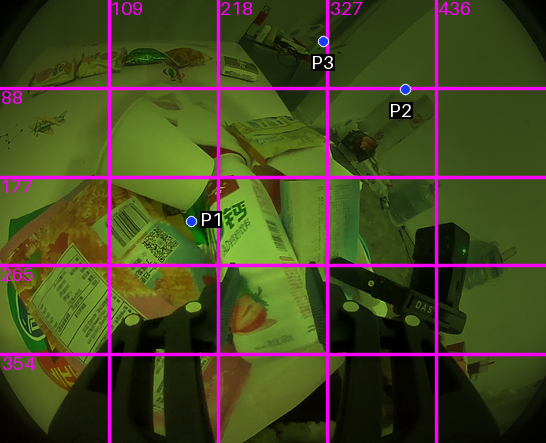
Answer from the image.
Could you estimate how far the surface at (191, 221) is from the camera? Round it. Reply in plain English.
It's about 0.16 m away.
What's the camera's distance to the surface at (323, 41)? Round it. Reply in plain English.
Approximately 0.91 m.
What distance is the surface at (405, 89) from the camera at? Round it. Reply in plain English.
Looks like 1.23 m.
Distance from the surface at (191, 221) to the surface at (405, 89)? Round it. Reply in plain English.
The distance is about 1.89 m.
